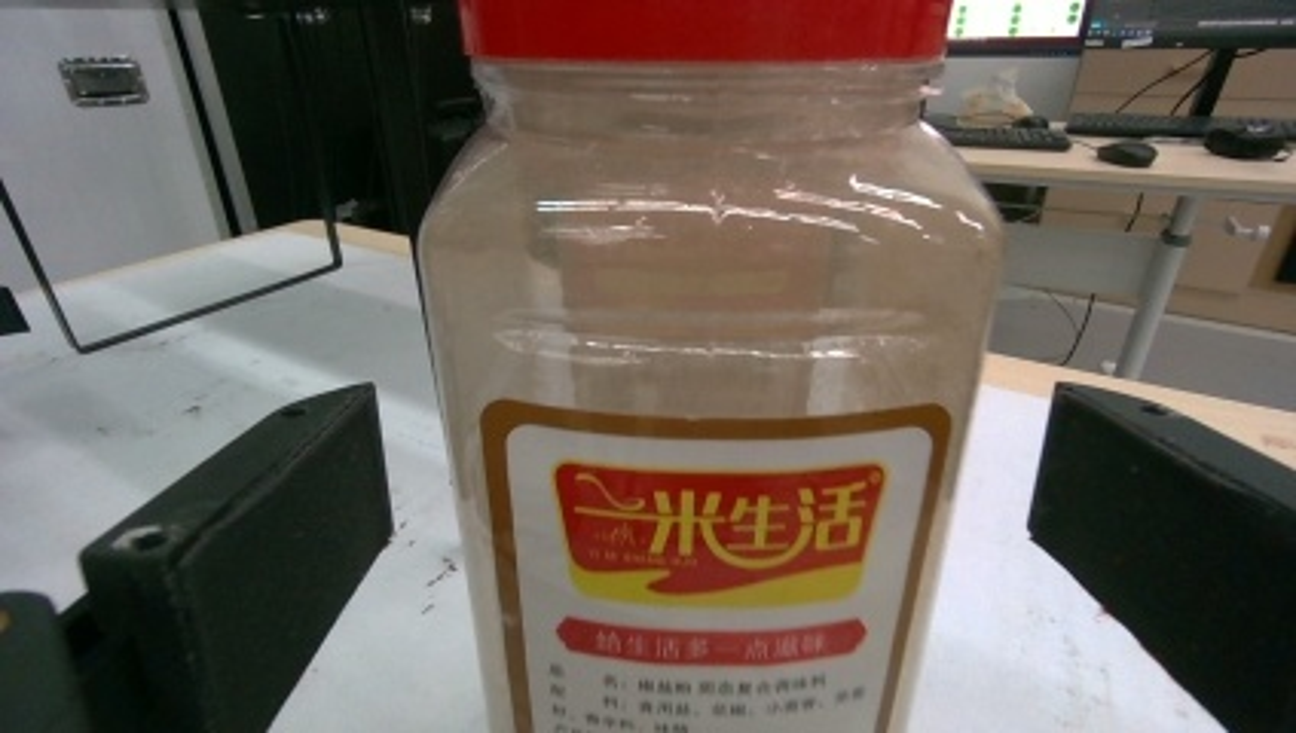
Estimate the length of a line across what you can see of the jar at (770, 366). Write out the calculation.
Real size ≈ 6.7 cm
Edges: (432, 366), (982, 366)
Size in the image = 982 - 432 = 550 px
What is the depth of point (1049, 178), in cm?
108.4
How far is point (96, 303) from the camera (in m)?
0.516
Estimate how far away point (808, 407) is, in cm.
7.3
